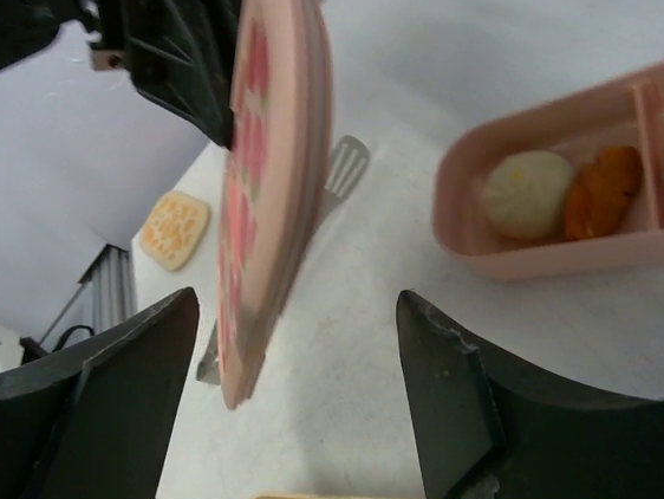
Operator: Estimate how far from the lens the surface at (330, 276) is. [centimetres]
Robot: That's 41.4 cm.
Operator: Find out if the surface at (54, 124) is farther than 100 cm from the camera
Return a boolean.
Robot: false
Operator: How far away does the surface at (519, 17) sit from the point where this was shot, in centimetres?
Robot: About 39.5 cm from the camera.
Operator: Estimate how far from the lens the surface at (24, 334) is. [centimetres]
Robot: 84.6 cm from the camera.
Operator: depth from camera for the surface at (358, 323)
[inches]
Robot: I'd estimate 14.5 in.
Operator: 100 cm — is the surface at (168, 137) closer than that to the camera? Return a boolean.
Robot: true
